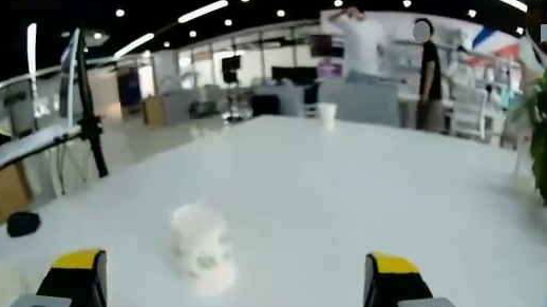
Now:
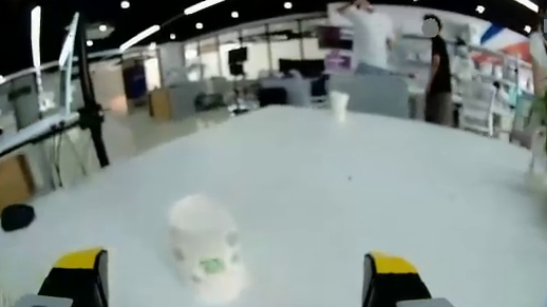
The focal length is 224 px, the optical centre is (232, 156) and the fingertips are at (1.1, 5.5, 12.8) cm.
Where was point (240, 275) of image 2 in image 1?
[236, 278]
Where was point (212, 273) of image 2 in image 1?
[210, 277]
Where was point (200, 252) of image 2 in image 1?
[198, 256]
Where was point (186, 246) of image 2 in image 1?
[185, 250]
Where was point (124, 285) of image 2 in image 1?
[123, 286]
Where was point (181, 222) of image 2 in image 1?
[180, 228]
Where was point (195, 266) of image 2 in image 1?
[194, 269]
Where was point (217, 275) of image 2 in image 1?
[214, 279]
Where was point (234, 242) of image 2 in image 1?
[229, 246]
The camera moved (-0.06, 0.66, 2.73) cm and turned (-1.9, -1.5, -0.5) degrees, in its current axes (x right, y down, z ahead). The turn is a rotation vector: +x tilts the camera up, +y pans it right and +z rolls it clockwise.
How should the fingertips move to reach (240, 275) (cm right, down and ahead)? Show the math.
Same point in image 1: (236, 278)
Lens distortion: too large to triangulate
Depth by eye ≈ 18.3 cm
Right of the camera ≈ 0.7 cm
Down from the camera ≈ 10.9 cm
From the fingertips = (right, down, depth) − fingertips = (0.7, 10.9, 18.3) − (1.1, 5.5, 12.8) = (-0.4, 5.4, 5.5) cm
Would the fingertips close on that exact spot? no
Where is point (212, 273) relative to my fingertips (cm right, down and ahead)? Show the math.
Same point in image 1: (210, 277)
Lens distortion: too large to triangulate
Depth by eye ≈ 16.4 cm
Right of the camera ≈ -1.6 cm
Down from the camera ≈ 9.6 cm
From the fingertips = (right, down, depth) − fingertips = (-1.6, 9.6, 16.4) − (1.1, 5.5, 12.8) = (-2.7, 4.1, 3.6) cm
Would the fingertips close on that exact spot? no
